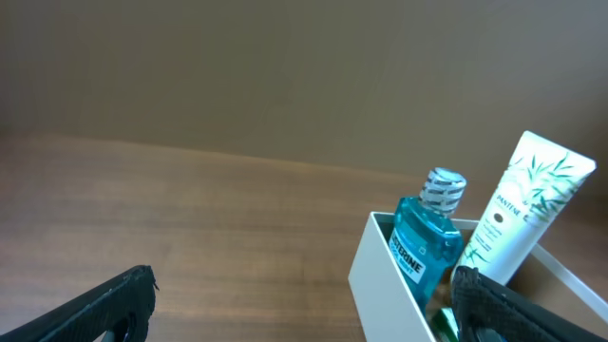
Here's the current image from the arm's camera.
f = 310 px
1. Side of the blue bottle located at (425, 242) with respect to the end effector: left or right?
right
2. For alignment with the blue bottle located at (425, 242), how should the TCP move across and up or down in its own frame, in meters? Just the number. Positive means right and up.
0.106, -0.103
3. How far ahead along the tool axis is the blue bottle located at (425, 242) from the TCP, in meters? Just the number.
0.145
